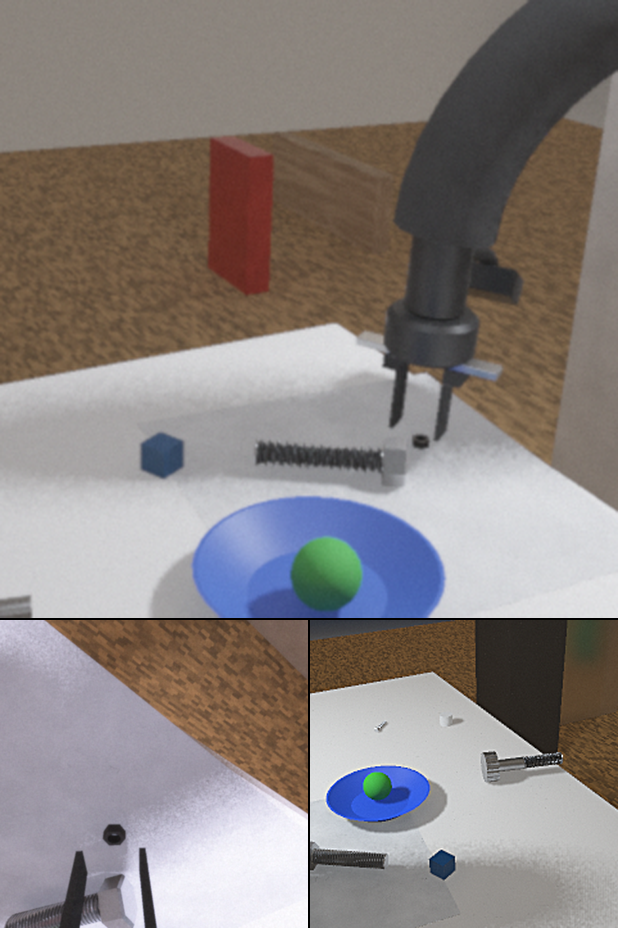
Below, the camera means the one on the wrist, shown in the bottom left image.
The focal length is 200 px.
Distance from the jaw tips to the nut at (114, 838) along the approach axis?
15 millimeters
